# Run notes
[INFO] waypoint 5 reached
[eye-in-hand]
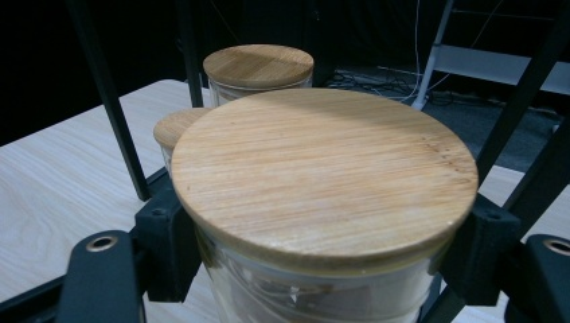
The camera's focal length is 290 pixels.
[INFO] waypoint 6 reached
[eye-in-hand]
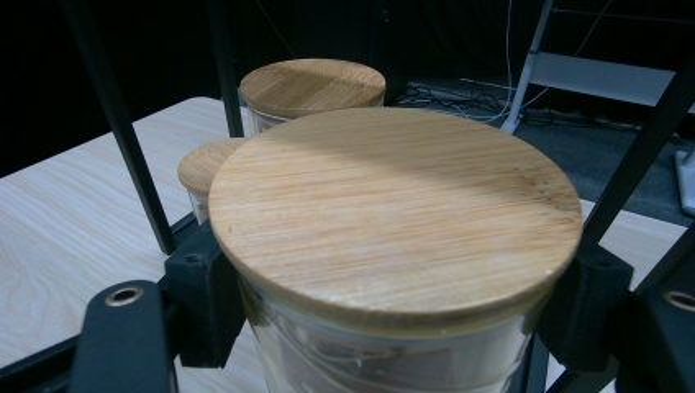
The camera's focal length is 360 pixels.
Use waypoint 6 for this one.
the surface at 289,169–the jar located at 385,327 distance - 4.1 centimeters.
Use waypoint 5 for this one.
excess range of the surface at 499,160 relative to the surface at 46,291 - 135.7 centimeters.
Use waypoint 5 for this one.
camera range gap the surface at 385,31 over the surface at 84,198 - 158.4 centimeters.
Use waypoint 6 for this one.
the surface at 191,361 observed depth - 7.2 centimeters.
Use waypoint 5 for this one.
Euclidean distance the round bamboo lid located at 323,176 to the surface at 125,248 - 4.5 centimeters.
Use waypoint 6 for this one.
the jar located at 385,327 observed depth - 5.1 centimeters.
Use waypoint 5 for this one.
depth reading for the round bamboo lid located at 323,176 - 6.6 centimeters.
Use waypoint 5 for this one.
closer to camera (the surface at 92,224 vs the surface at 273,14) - The surface at 92,224.
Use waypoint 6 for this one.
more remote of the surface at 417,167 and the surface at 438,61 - The surface at 438,61.
